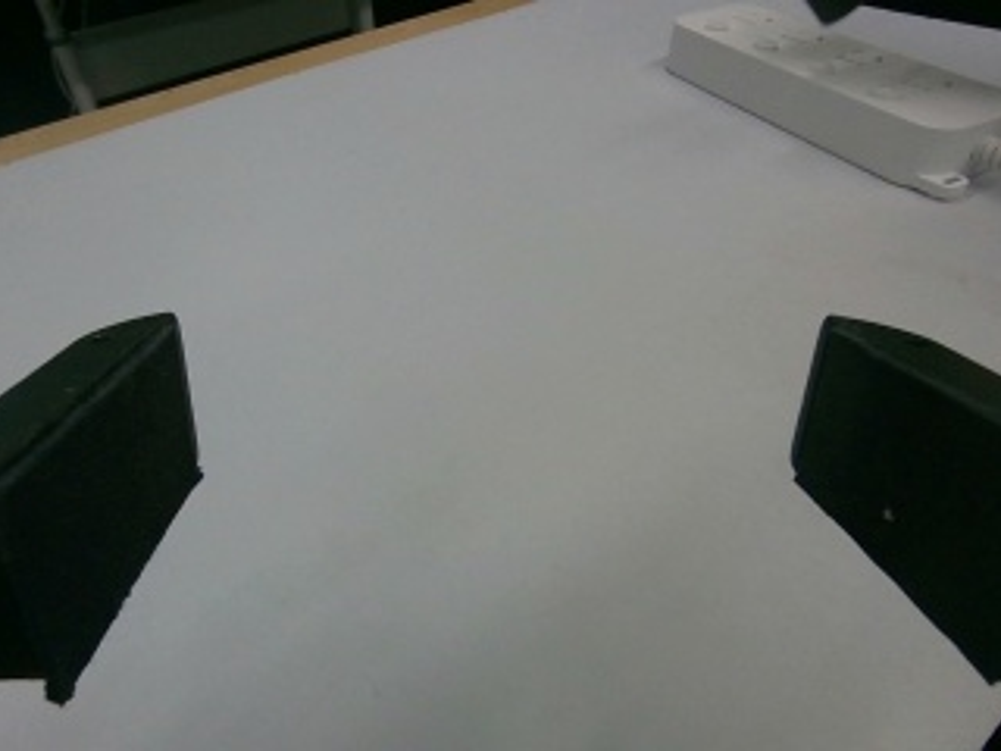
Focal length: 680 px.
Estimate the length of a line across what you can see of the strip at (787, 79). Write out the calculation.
Physical size ≈ 20.2 cm
Opposite edges: (669, 38), (985, 150)
Size in pixels = √((985 - 669)² + (150 - 38)²) = 335 px
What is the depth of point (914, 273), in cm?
29.0
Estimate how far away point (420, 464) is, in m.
0.231
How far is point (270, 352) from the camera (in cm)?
27.9
